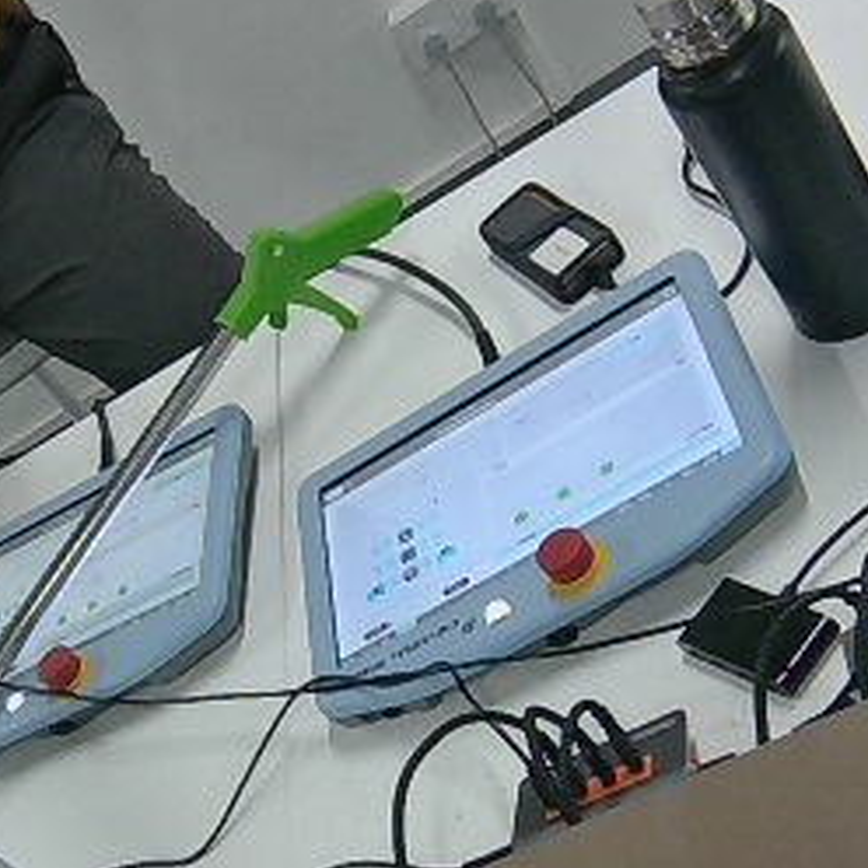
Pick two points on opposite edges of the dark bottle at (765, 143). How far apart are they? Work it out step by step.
Physical size ≈ 6.7 cm
Edge pixels: (706, 174), (831, 110)
Apparent size = √((831 - 706)² + (174 - 110)²) = 140 px
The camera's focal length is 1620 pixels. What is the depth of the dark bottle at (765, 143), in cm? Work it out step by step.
Distance = focal length × physical size / apparent size = 1620 × 6.7 / 140 = 77.5 cm
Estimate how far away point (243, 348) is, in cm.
127.5
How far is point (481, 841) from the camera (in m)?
0.824
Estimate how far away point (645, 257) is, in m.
1.035
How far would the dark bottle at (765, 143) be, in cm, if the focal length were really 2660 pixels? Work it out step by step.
Distance = focal length × physical size / apparent size = 2660 × 6.7 / 140 = 127.3 cm
